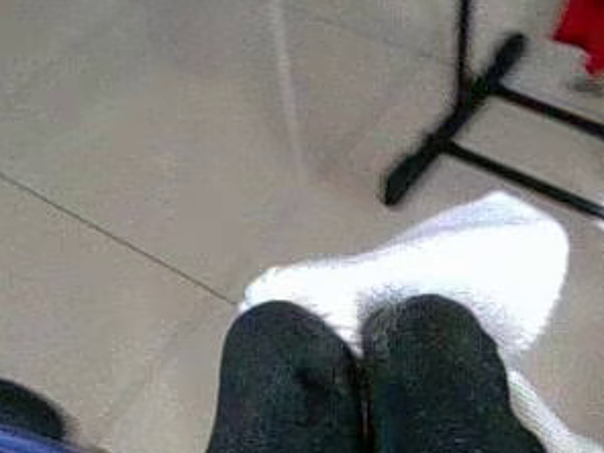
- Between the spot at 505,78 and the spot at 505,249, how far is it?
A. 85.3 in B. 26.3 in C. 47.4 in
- C. 47.4 in
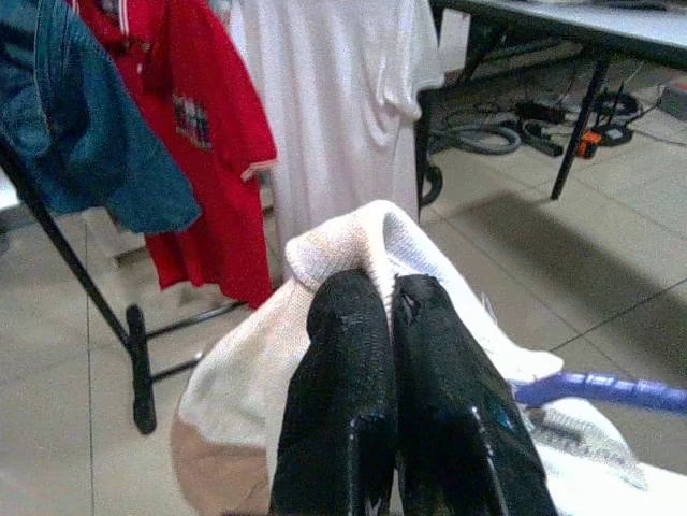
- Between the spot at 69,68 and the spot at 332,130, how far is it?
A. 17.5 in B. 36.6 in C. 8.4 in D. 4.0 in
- A. 17.5 in
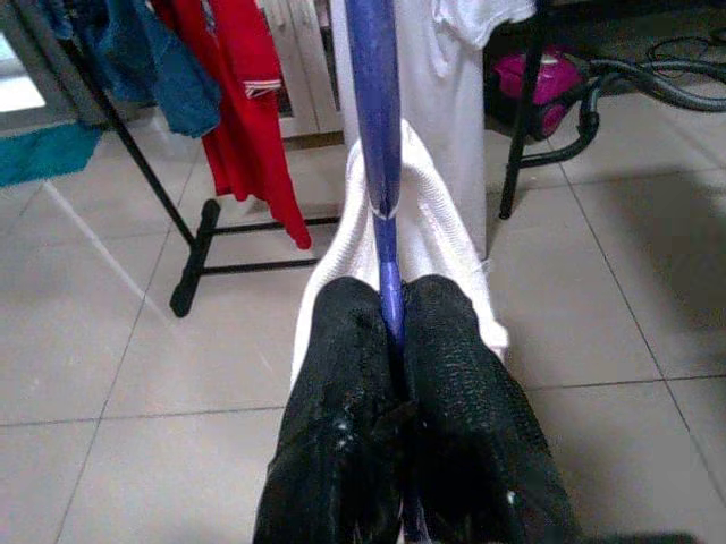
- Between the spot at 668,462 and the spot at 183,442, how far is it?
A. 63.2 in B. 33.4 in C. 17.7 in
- B. 33.4 in
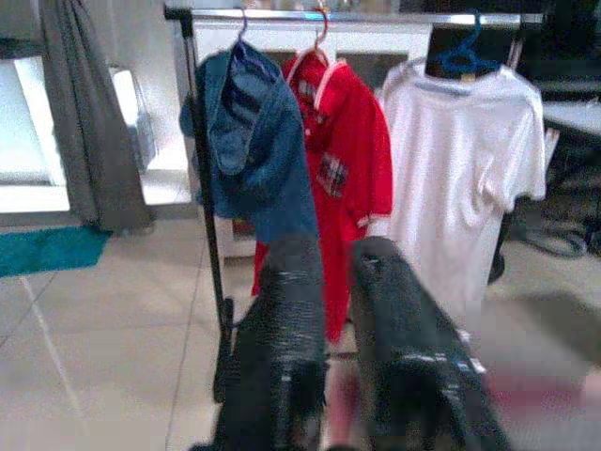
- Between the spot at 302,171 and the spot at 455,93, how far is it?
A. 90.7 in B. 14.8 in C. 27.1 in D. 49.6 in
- B. 14.8 in
